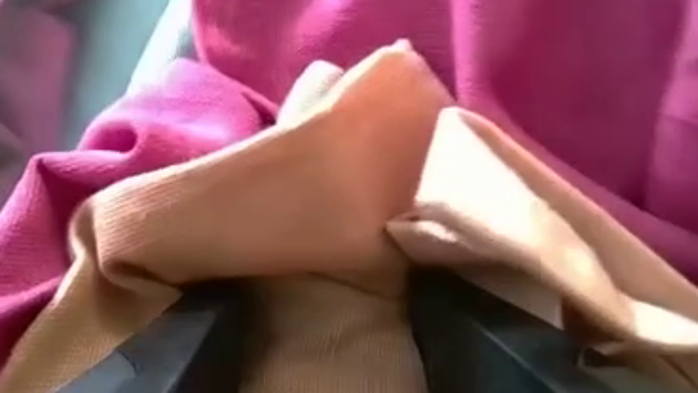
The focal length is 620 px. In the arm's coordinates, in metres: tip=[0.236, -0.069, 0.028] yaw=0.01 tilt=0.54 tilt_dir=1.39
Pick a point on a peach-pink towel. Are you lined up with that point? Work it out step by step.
Peach-pink towel: pixel (327, 226)
Going straight down, the gripper lands at: (338, 293)
Gap right in the image ≈ -0.006 m
Gap up in the image ≈ 0.009 m
Image right, in the arm's axes = (cos(yaw), sin(yaw)) = (cos(0.01), sin(0.01)) = (1.000, 0.010)
Image up, in the arm's axes = (-sin(yaw), cos(yaw)) = (-0.010, 1.000)
Move = gap right * image right + gap up * image up = -0.006 * (1.000, 0.010) + 0.009 * (-0.010, 1.000) = (-0.006, 0.009) m
New position = tip + move = (0.236, -0.069) + (-0.006, 0.009) = (0.230, -0.060) m
Length of the move = sqrt((-0.006)^2 + 0.009^2) = 0.011 m
Lined up (within 0.02 m)? 0.011 < 0.02, so yes
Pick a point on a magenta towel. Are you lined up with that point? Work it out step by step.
Magenta towel: pixel (569, 18)
Going straight down, the gripper lands at: (338, 293)
Gap right in the image ≈ 0.037 m
Gap up in the image ≈ 0.046 m
Image right, in the arm's axes = (cos(yaw), sin(yaw)) = (cos(0.01), sin(0.01)) = (1.000, 0.010)
Image up, in the arm's axes = (-sin(yaw), cos(yaw)) = (-0.010, 1.000)
Move = gap right * image right + gap up * image up = 0.037 * (1.000, 0.010) + 0.046 * (-0.010, 1.000) = (0.037, 0.046) m
New position = tip + move = (0.236, -0.069) + (0.037, 0.046) = (0.273, -0.023) m
Length of the move = sqrt(0.037^2 + 0.046^2) = 0.059 m
Lined up (within 0.02 m)? 0.059 >= 0.02, so no
